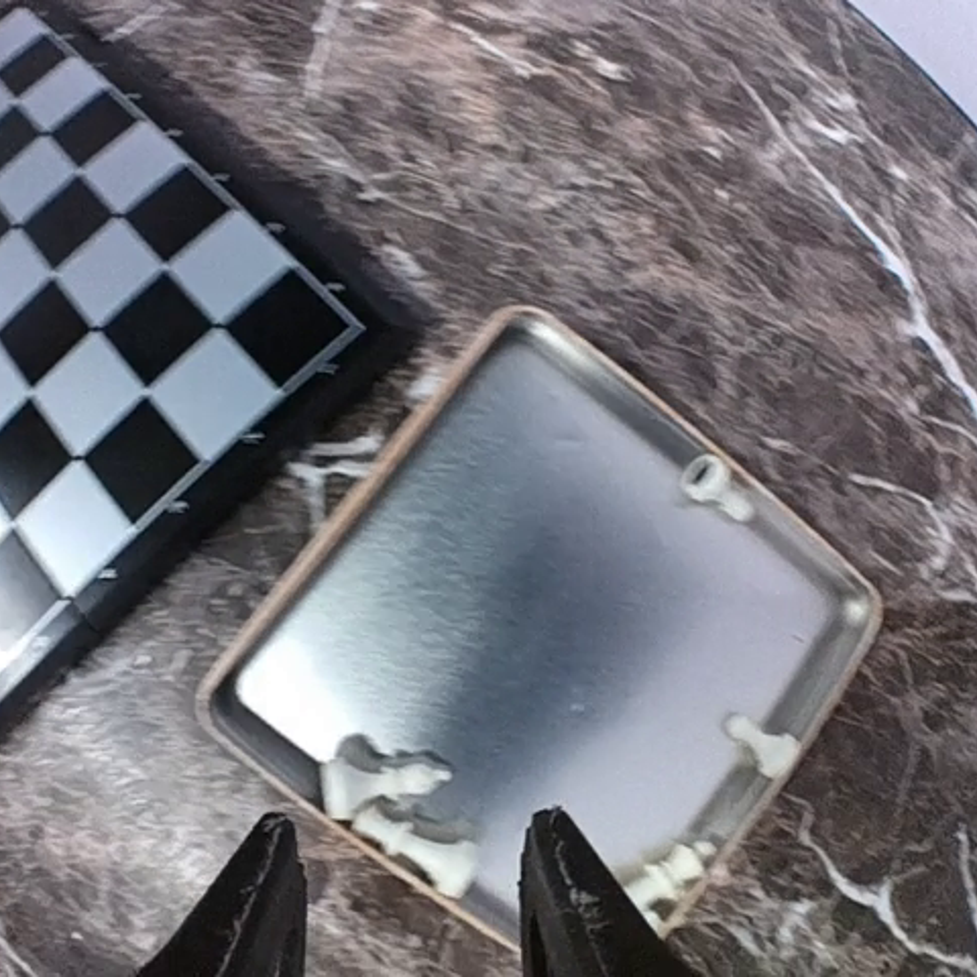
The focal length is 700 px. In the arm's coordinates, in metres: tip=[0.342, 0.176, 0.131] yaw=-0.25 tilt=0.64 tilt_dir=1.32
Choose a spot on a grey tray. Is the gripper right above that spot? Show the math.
Grey tray: at (522, 609)
Going straight down, the gripper lands at: (414, 727)
Error right in the image ≈ 0.034 m
Error up in the image ≈ 0.037 m
Image right, in the arm's axes = (cos(yaw), sin(yaw)) = (cos(-0.25), sin(-0.25)) = (0.969, -0.247)
Image up, in the arm's axes = (-sin(yaw), cos(yaw)) = (0.247, 0.969)
Move = error right × image right + error up × image up = 0.034 × (0.969, -0.247) + 0.037 × (0.247, 0.969) = (0.042, 0.027) m
New position = tip + move = (0.342, 0.176) + (0.042, 0.027) = (0.384, 0.203) m
Length of the move = √(0.042² + 0.027²) = 0.050 m
Lined up (within 0.02 m)? 0.050 ≥ 0.02, so no
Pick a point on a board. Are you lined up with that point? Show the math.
Board: at (66, 326)
Going straight down, the gripper lands at: (414, 727)
Error right in the image ≈ -0.120 m
Error up in the image ≈ 0.129 m
Image right, in the arm's axes = (cos(yaw), sin(yaw)) = (cos(-0.25), sin(-0.25)) = (0.969, -0.247)
Image up, in the arm's axes = (-sin(yaw), cos(yaw)) = (0.247, 0.969)
Move = error right × image right + error up × image up = -0.120 × (0.969, -0.247) + 0.129 × (0.247, 0.969) = (-0.084, 0.155) m
New position = tip + move = (0.342, 0.176) + (-0.084, 0.155) = (0.258, 0.331) m
Length of the move = √((-0.084)² + 0.155²) = 0.176 m
Lined up (within 0.02 m)? 0.176 ≥ 0.02, so no
